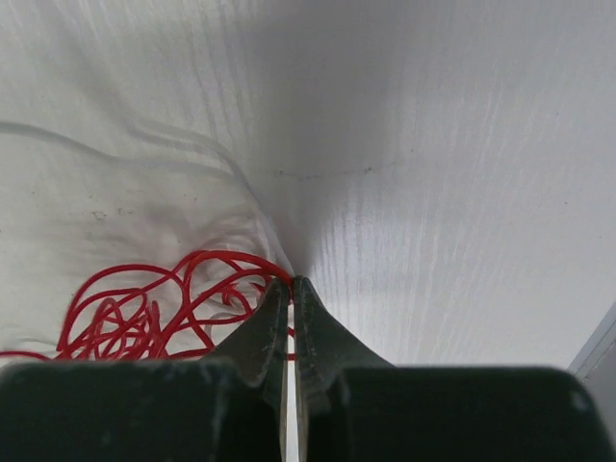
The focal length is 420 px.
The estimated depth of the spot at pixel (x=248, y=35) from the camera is 99 millimetres.
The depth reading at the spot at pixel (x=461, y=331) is 172 millimetres.
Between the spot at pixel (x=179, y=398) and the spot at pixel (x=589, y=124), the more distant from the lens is the spot at pixel (x=589, y=124).
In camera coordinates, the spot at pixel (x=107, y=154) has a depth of 121 millimetres.
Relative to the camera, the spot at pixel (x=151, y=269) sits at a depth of 151 millimetres.
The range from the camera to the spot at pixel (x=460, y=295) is 157 millimetres.
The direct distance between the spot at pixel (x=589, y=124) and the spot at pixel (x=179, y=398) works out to 124 millimetres.
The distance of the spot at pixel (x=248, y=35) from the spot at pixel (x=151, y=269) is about 91 millimetres.
